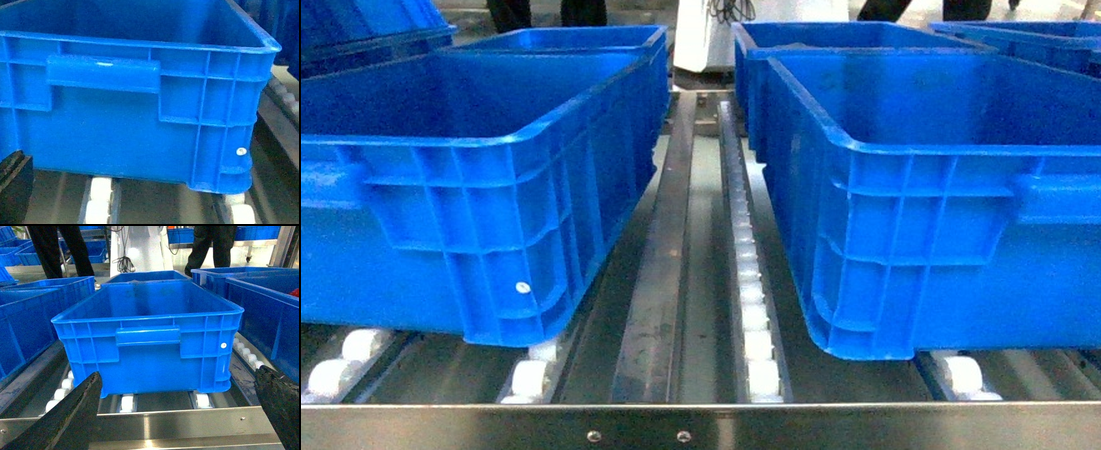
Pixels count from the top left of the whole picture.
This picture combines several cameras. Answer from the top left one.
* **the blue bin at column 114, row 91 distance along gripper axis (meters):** 0.194
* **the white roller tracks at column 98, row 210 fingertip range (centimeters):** 26.0
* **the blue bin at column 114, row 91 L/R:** left
